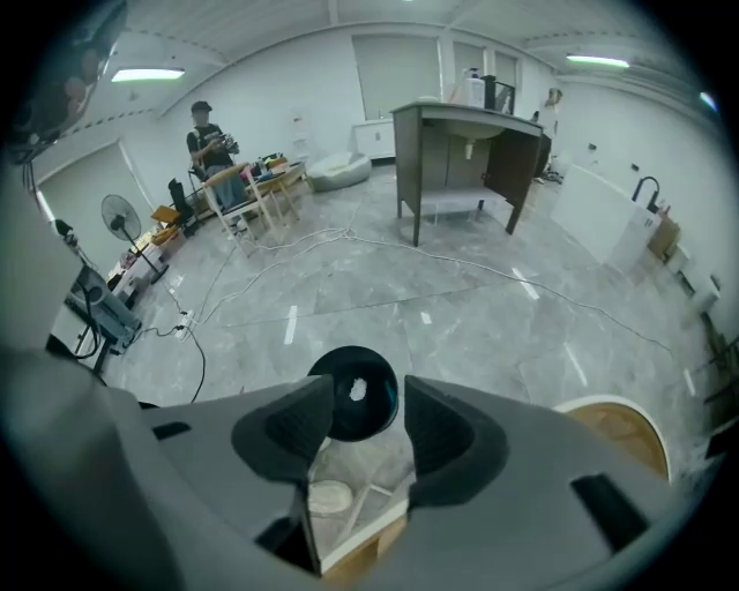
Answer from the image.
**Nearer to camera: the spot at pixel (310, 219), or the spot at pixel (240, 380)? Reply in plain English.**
Weighing the spot at pixel (310, 219) against the spot at pixel (240, 380) for camera distance, the nearer is the spot at pixel (240, 380).

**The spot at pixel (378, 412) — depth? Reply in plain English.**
Seen from the camera, the spot at pixel (378, 412) lies at a depth of 46.4 centimeters.

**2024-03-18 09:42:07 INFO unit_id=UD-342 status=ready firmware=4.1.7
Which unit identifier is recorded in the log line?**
The recorded unit identifier is UD-342.

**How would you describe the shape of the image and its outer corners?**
The image has a strongly curved, fisheye-like view with darkened corners.

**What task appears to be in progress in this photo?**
The gripper appears to be grasping or handling a round, dark, cup-like object.

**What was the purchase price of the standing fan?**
The photo cannot show that.

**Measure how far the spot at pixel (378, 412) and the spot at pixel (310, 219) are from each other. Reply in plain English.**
A straight line from the spot at pixel (378, 412) to the spot at pixel (310, 219) would be 159.8 centimeters long.

